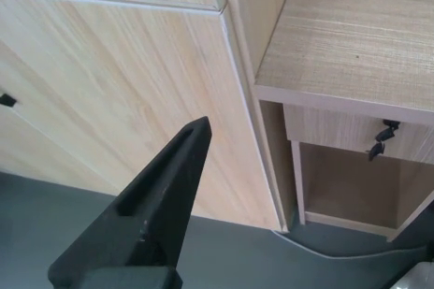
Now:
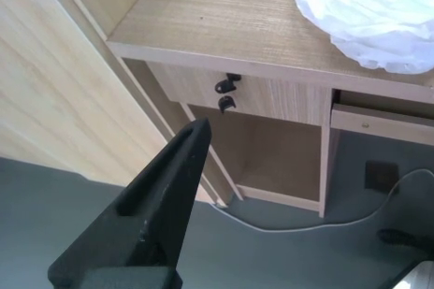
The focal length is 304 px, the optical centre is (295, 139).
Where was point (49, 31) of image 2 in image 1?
[194, 75]
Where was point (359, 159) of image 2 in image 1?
hidden
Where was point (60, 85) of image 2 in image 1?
[169, 126]
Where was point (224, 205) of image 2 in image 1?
[287, 230]
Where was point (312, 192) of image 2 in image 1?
[388, 219]
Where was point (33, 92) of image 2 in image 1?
[129, 130]
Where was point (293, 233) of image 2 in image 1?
[361, 260]
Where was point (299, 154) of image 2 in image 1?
[367, 177]
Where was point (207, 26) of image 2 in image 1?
[368, 67]
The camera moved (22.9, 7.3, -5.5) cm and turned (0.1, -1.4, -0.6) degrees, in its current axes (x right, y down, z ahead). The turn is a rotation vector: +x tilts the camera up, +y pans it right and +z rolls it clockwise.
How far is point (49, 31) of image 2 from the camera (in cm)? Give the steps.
In image 1: (194, 75)
Lens distortion: small
With the camera's turn undone = (194, 75) rotated by (-0.1, 1.4, 0.6) degrees = (203, 75)
Shift in x = 203 - 49 = 154 px
Pixels from centre = 203 - 295 = -92 px
Depth = (focal length * move right - pixels from centre * move ahead) / shift = (304 * 22.9 - (-92) * (-5.5)) / 154 = (6961.6 - 506) / 154 = 6455.6 / 154 = 41.9 cm
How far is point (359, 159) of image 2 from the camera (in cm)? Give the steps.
In image 1: hidden, so can't triangulate
Depth by eye ~ 109.1 cm
